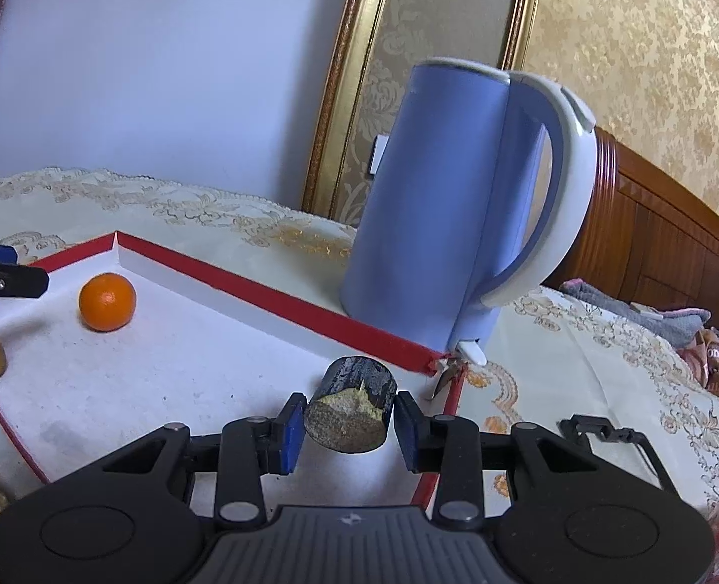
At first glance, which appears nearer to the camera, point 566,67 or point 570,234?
point 570,234

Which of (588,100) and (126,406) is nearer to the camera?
(126,406)

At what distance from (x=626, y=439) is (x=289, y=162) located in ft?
2.857

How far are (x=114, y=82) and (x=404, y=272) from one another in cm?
101.1

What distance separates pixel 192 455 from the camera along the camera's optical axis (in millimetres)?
79

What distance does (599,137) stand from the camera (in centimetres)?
75.4

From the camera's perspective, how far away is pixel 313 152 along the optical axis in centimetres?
76.8

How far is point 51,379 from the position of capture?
0.169 metres

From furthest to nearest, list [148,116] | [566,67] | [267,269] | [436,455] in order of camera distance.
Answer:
1. [148,116]
2. [566,67]
3. [267,269]
4. [436,455]

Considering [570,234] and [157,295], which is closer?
[570,234]

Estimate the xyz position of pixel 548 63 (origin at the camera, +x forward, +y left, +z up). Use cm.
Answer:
(72.8, -47.7, 58.1)

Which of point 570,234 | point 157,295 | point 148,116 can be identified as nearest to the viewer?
point 570,234

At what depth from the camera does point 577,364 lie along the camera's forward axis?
0.341 metres

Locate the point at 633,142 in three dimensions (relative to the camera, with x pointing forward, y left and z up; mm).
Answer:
(802, -789, 442)

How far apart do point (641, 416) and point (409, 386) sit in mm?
259

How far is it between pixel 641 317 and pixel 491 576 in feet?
3.414

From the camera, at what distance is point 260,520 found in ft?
0.174

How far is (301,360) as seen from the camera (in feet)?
0.820

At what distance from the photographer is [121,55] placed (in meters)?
0.712

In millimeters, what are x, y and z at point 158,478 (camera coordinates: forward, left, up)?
(58, 39, -36)

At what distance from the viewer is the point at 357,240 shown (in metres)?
0.327

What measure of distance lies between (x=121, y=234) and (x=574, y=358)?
0.473 meters

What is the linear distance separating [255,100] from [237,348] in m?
0.777
